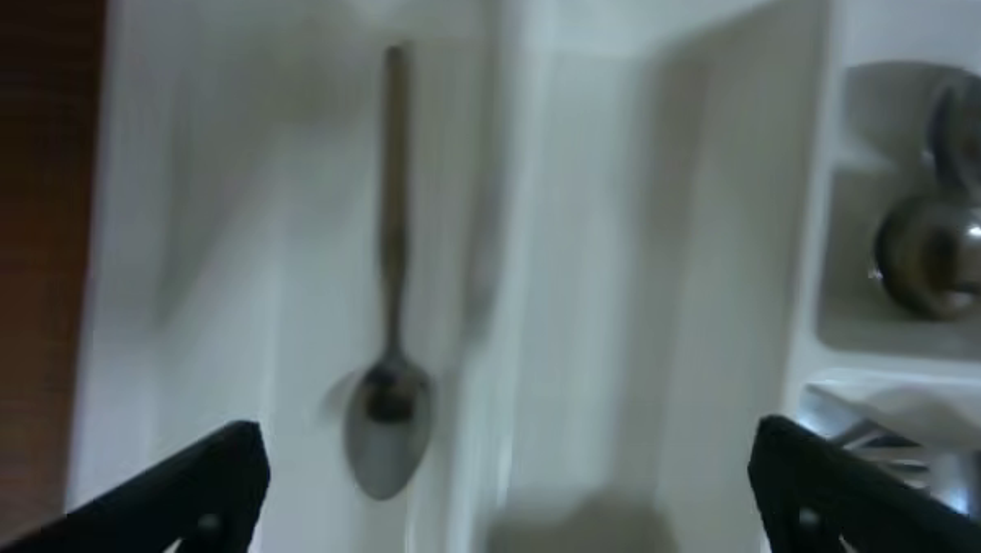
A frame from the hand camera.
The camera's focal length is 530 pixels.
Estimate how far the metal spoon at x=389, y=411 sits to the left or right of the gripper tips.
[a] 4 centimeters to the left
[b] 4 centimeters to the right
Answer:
a
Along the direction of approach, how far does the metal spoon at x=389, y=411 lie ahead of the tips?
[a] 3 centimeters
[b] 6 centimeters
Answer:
b
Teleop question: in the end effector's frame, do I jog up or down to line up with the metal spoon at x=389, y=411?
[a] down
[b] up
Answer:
a
